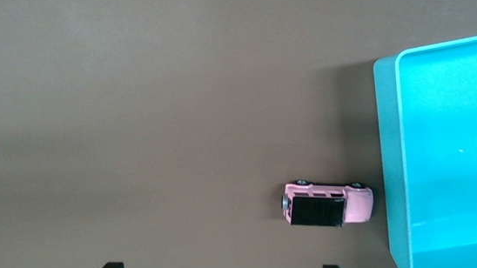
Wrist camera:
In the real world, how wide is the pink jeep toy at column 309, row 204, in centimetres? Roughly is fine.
Approximately 6 centimetres.
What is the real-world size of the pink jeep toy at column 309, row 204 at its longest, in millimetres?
That's around 127 millimetres.
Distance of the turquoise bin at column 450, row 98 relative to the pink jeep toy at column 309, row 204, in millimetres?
About 243 millimetres.
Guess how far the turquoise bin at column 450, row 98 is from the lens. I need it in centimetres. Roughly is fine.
The depth is 46 centimetres.
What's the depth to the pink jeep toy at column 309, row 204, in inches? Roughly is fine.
I'd estimate 18 inches.
